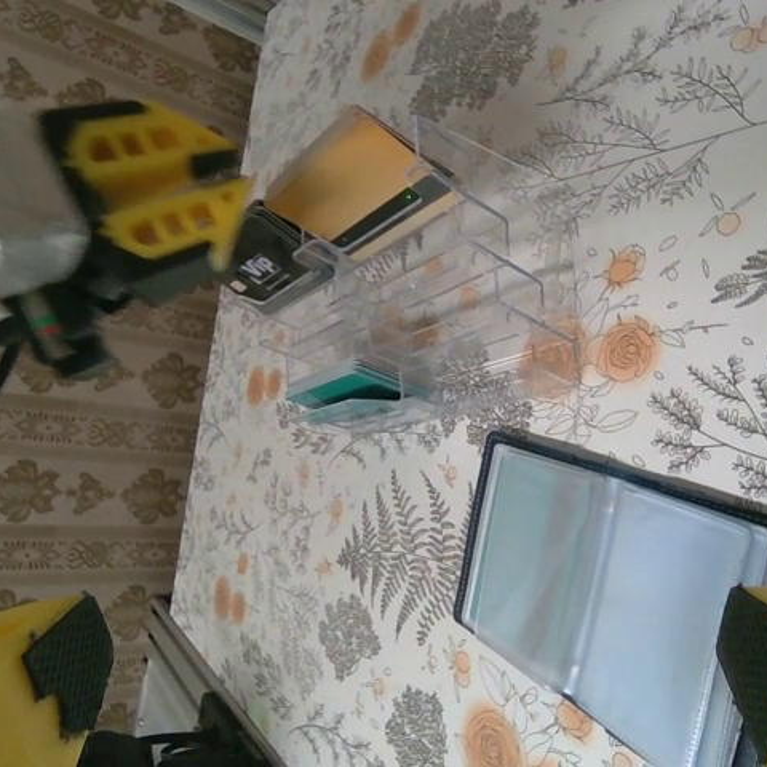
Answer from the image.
the black card @ 269,264 observed depth: 36 centimetres.
left or right from the fingertips to the black card @ 269,264: Left.
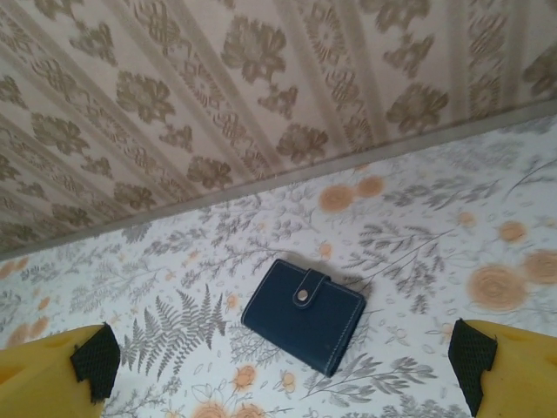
the card holder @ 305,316 observed depth: 31 centimetres.
left or right from the fingertips to the card holder: Right.
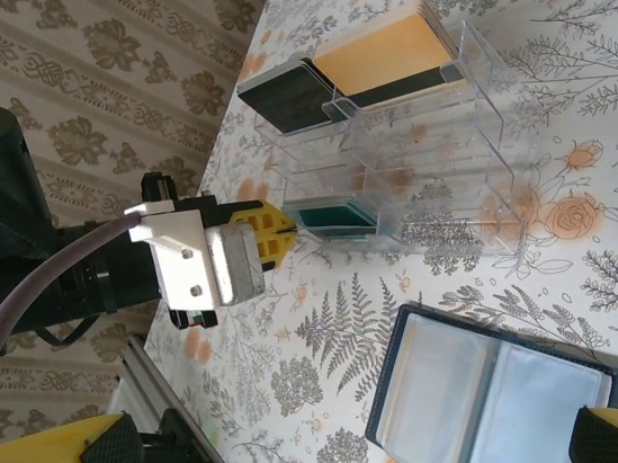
the black card @ 284,95 observed depth: 32 centimetres.
left or right from the fingertips to the black card @ 284,95: Left.
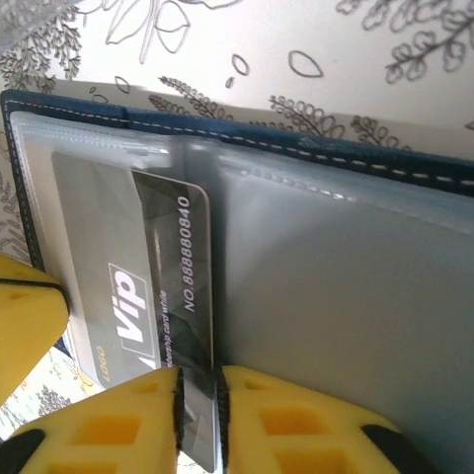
the card holder @ 371,297 observed depth: 6 centimetres.
left or right from the fingertips to the card holder @ 371,297: Right.
